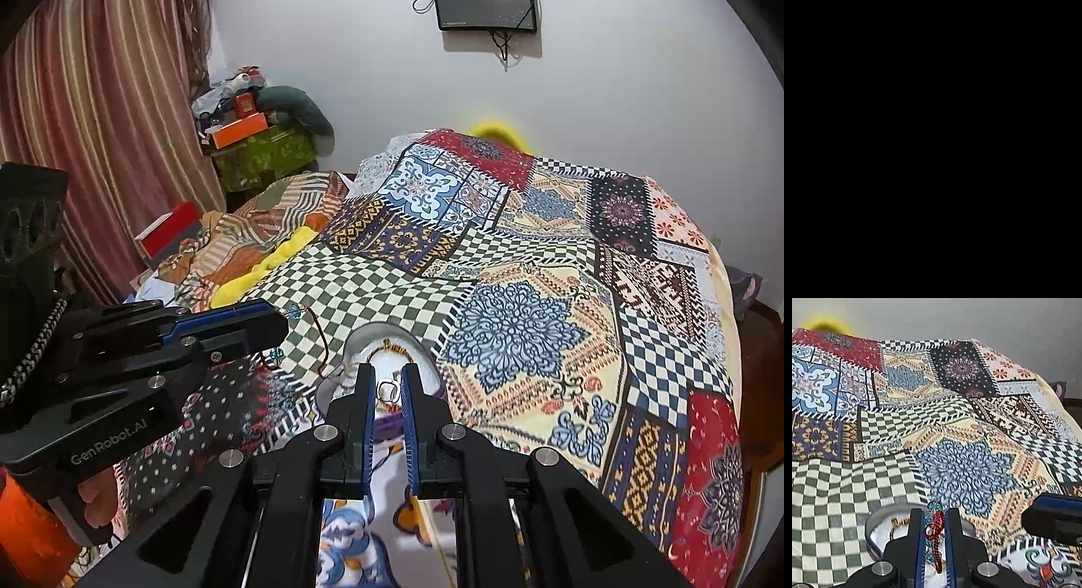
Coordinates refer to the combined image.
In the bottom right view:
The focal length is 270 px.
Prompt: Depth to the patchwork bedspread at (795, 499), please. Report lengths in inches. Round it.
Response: Around 10 inches

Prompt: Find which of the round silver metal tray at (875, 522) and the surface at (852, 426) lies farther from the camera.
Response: The surface at (852, 426)

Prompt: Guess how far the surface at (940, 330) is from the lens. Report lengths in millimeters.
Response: Around 1399 millimeters

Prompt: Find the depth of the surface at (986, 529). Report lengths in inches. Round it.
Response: Around 10 inches

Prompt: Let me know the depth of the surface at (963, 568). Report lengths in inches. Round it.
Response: Around 3 inches

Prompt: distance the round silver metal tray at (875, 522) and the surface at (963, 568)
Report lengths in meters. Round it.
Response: Around 0.17 meters

